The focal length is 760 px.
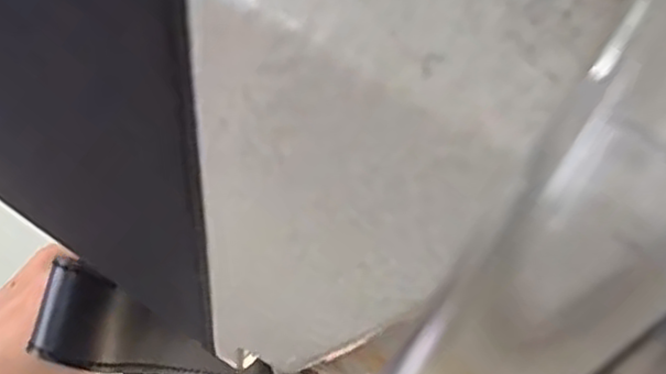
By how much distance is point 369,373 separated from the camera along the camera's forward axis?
0.140 metres

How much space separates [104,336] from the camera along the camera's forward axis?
0.195m

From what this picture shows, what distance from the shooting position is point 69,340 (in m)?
0.187

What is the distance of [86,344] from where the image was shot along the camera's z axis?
0.190 meters
